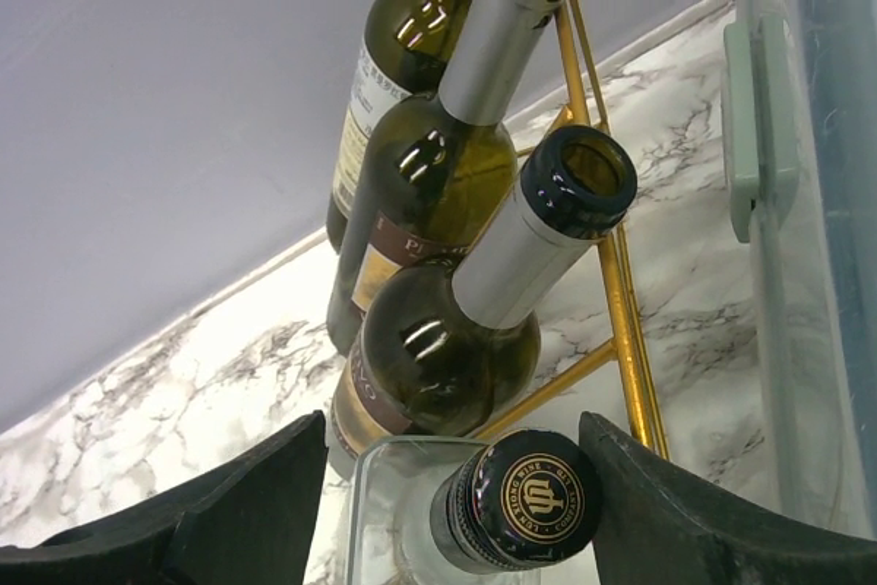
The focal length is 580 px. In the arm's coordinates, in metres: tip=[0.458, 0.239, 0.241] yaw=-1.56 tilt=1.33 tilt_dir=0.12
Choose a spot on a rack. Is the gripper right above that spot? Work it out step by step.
Rack: pixel (632, 353)
Where the gripper would land: (624, 533)
Gap right in the image ≈ 0.046 m
Gap up in the image ≈ 0.018 m
Image right, in the arm's axes = (cos(yaw), sin(yaw)) = (cos(-1.56), sin(-1.56)) = (0.011, -1.000)
Image up, in the arm's axes = (-sin(yaw), cos(yaw)) = (1.000, 0.011)
Move = gap right * image right + gap up * image up = 0.046 * (0.011, -1.000) + 0.018 * (1.000, 0.011) = (0.019, -0.046) m
New position = tip + move = (0.458, 0.239) + (0.019, -0.046) = (0.477, 0.193) m
Length of the move = sqrt(0.019^2 + (-0.046)^2) = 0.050 m
Lined up (within 0.02 m)? 0.050 >= 0.02, so no
